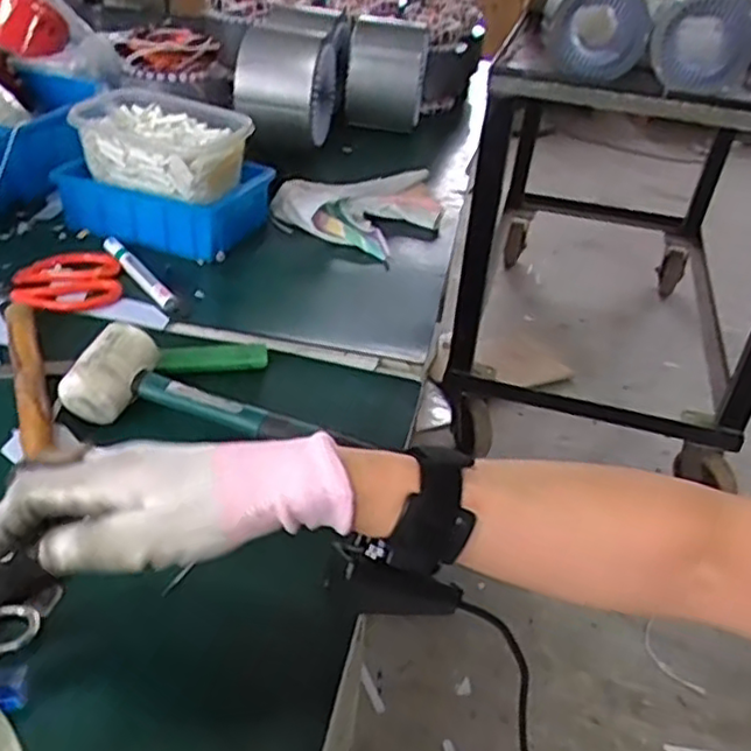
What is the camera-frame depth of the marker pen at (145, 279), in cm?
71.9
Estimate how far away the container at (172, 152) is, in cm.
78.5
